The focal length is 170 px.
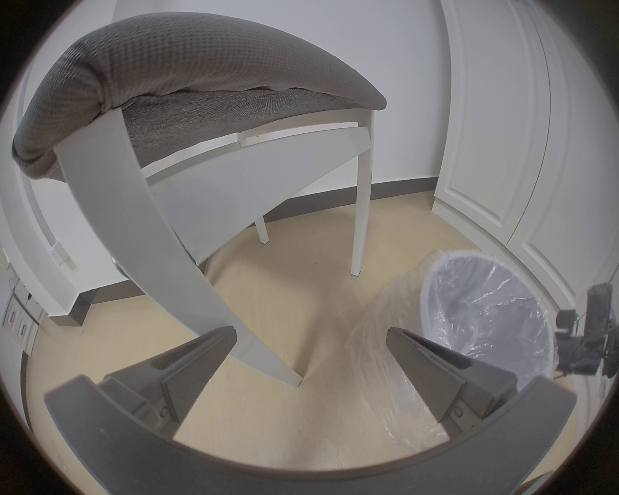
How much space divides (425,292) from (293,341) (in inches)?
12.15

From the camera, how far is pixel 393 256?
0.527 metres

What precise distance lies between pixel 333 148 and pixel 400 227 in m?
0.611

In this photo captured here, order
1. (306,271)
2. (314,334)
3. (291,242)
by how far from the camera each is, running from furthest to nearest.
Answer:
(291,242) > (306,271) > (314,334)

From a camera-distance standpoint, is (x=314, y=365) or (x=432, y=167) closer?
(x=314, y=365)

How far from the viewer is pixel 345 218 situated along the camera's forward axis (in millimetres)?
724

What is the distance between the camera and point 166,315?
1.364 ft

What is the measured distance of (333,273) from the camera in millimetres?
504

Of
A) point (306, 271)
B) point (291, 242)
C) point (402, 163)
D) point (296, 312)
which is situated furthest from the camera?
point (402, 163)

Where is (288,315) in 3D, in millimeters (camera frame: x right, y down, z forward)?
(-56, 174, 412)

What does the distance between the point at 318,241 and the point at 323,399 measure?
0.491 meters

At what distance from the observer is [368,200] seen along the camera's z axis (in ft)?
1.110

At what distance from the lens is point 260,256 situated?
592 millimetres

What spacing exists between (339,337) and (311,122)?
18.15 inches

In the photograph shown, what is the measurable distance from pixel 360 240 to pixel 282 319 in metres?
0.281

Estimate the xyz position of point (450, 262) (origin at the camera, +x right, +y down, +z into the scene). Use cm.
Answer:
(19.8, 2.0, 19.1)

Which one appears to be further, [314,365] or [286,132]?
[286,132]

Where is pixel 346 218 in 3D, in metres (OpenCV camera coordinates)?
(0.164, -0.131, 0.728)

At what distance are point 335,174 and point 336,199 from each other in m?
0.125

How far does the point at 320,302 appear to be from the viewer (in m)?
0.431

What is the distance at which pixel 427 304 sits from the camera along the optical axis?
0.153 metres

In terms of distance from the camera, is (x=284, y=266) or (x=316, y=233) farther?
(x=316, y=233)

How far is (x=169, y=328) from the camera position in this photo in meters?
0.381
